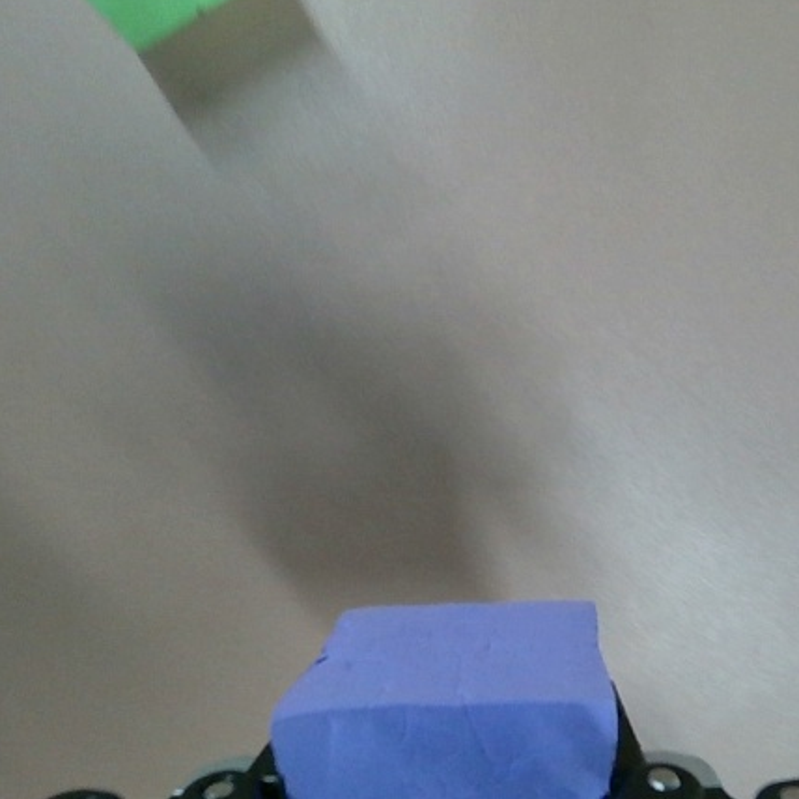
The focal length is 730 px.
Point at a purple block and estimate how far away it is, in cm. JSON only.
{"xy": [445, 742], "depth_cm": 13.1}
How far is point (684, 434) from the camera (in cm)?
27.0
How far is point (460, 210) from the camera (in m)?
0.268
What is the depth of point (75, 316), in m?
0.272
